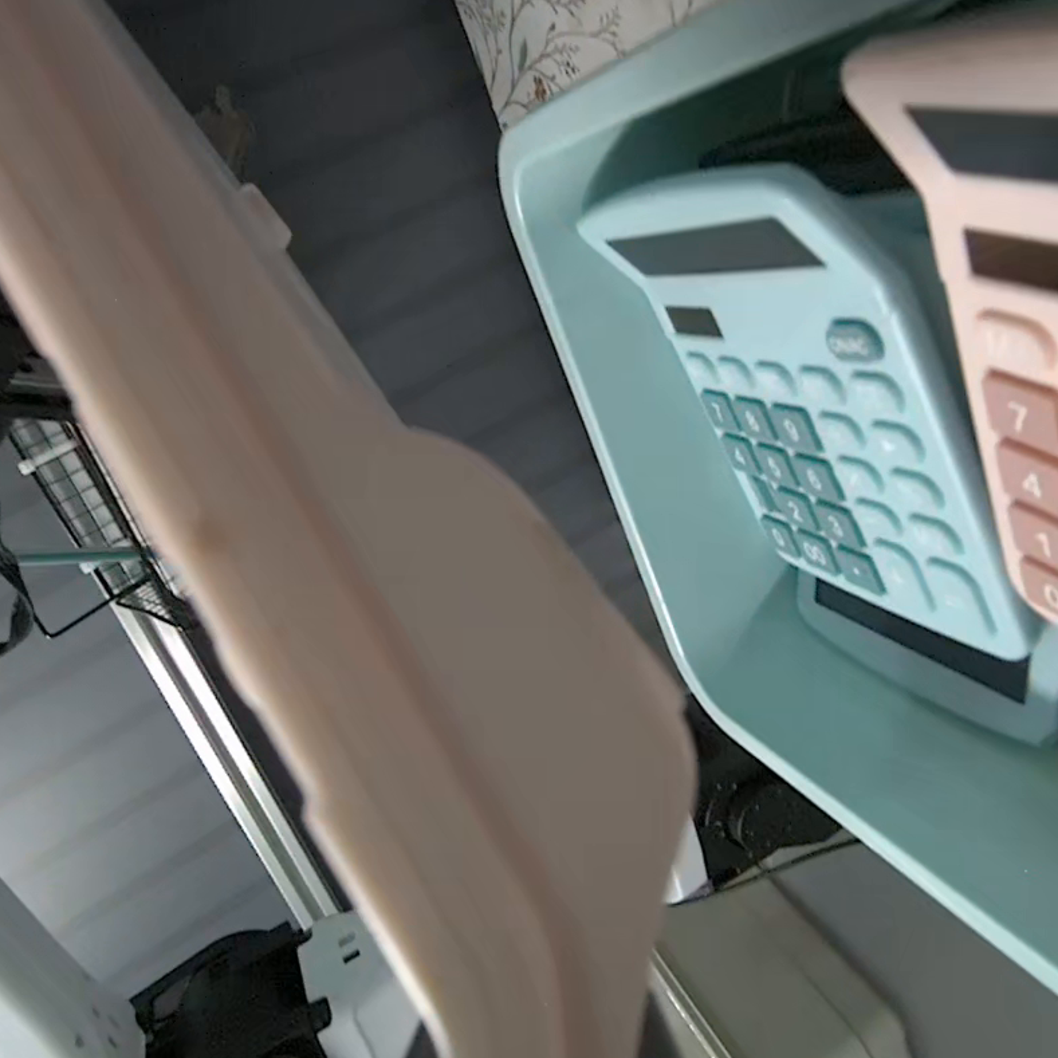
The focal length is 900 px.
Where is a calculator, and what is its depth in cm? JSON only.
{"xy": [793, 310], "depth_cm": 23.5}
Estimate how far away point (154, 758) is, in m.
0.672
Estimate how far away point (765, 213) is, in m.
0.208
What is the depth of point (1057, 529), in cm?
19.8
